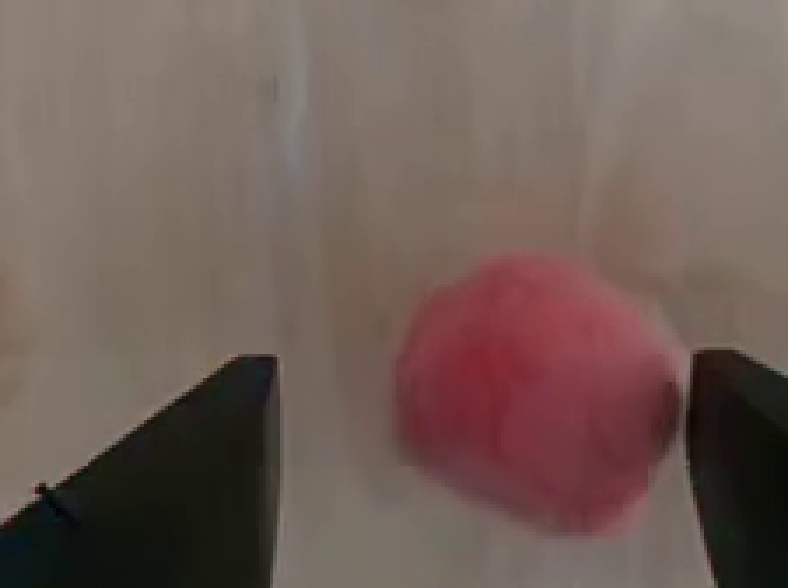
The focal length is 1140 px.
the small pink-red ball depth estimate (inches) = 5
